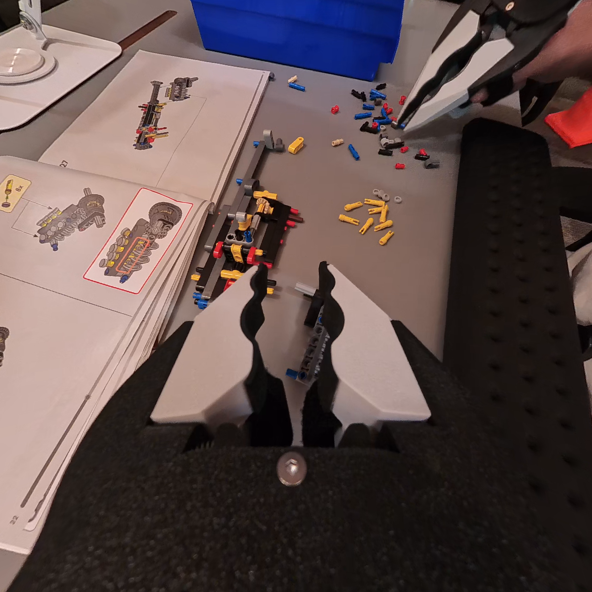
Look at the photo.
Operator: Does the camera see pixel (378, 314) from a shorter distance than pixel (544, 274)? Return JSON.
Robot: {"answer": true}
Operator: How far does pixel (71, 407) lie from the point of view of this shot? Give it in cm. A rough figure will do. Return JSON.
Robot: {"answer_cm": 17}
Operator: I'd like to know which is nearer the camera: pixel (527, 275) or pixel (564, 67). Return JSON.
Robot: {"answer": "pixel (527, 275)"}
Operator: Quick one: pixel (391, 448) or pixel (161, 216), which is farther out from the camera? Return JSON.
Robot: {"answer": "pixel (161, 216)"}
